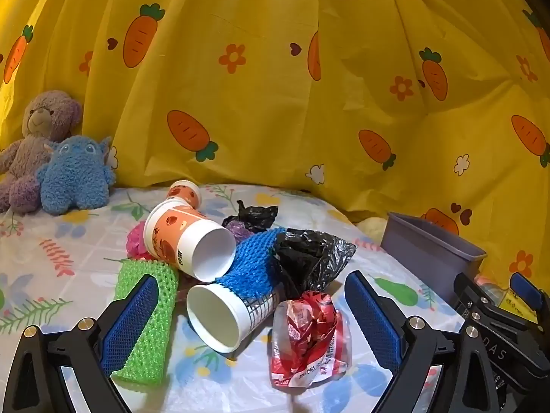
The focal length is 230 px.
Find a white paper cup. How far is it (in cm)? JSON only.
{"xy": [221, 319], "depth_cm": 18.7}
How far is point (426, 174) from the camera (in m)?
0.596
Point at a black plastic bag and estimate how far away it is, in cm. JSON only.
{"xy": [310, 259], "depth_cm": 20.5}
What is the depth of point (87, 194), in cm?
39.8
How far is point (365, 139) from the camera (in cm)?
63.2
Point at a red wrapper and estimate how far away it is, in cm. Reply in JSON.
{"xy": [310, 334], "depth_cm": 16.1}
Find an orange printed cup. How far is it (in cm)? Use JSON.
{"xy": [186, 190], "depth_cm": 42.7}
